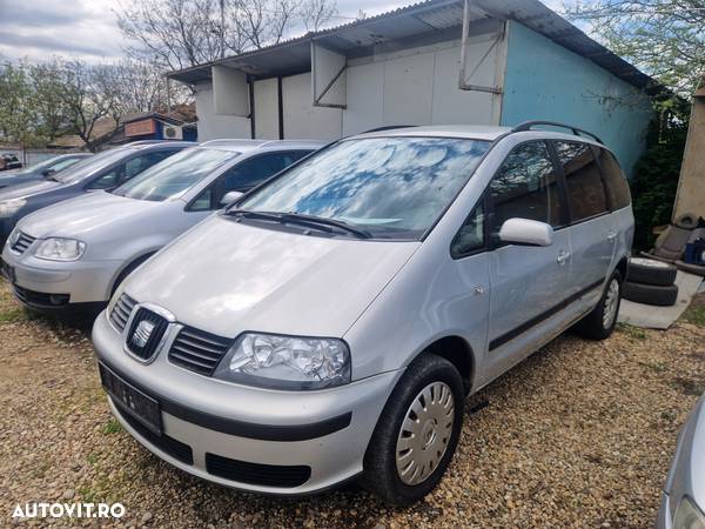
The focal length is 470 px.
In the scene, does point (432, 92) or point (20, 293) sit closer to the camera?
point (20, 293)

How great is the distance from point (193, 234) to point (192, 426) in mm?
1201

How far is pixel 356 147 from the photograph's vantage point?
3.00m

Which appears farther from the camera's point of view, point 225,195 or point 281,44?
point 281,44

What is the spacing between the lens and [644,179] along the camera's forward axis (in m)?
11.0

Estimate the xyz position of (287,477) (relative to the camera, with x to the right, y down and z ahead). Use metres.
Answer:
(-0.24, 0.79, 1.72)

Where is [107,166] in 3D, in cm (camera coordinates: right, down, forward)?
(-326, -131, 620)

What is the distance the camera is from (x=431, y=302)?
1972mm

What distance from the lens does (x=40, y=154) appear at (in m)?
28.5

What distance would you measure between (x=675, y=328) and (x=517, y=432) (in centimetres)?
296

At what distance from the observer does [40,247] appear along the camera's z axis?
142 inches

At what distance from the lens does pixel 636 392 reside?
3.24 metres

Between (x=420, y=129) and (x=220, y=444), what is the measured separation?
2.22 meters

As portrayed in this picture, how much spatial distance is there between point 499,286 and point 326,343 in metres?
1.09

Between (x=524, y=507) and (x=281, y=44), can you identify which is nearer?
(x=524, y=507)

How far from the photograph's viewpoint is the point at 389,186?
2480mm

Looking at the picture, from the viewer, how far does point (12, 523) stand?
198 cm

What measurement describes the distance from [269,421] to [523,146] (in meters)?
2.15

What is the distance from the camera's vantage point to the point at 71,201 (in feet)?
14.5

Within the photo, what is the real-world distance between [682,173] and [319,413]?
357 inches

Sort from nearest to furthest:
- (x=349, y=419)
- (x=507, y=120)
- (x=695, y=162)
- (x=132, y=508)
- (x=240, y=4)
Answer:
(x=349, y=419) → (x=132, y=508) → (x=507, y=120) → (x=695, y=162) → (x=240, y=4)

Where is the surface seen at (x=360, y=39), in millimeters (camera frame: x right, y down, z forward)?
(128, -3763, 7789)

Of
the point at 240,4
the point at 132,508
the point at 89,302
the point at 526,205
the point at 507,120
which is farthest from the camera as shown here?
the point at 240,4
